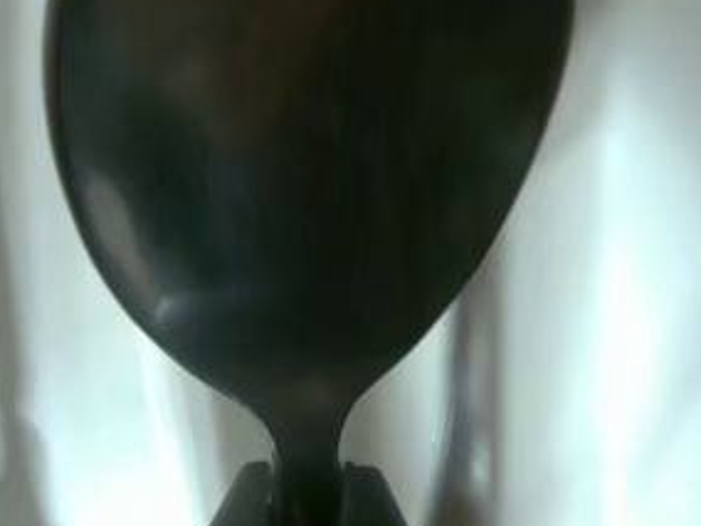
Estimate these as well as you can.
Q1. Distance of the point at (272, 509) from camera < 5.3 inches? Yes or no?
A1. yes

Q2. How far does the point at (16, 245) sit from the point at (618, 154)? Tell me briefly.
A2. Best guess: 5.2 inches.

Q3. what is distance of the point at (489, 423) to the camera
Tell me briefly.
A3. 7.5 inches or so.

